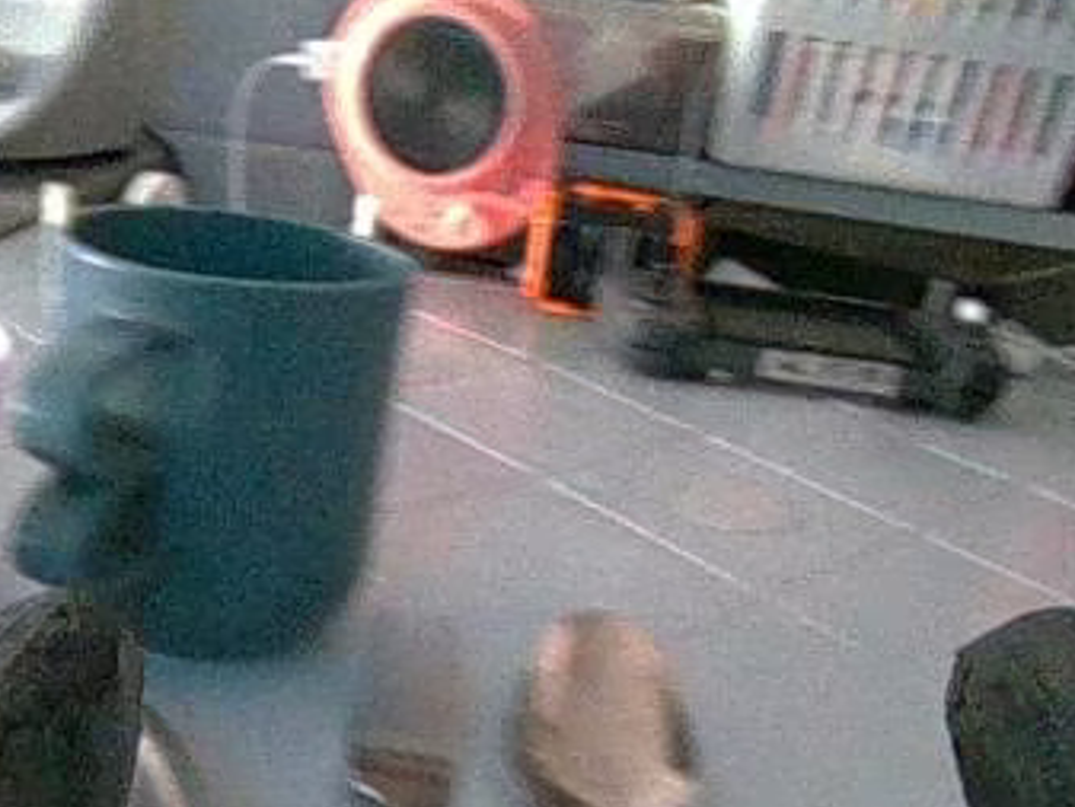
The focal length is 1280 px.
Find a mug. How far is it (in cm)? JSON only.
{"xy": [205, 397], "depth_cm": 24.9}
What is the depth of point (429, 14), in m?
0.667
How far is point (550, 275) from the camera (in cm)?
67.0
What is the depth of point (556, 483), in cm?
43.8
